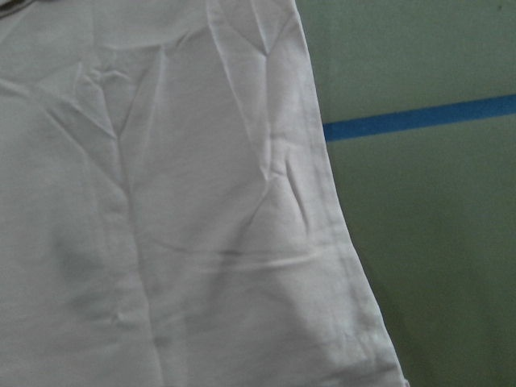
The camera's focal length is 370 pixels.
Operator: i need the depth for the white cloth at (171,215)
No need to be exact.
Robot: 198 mm
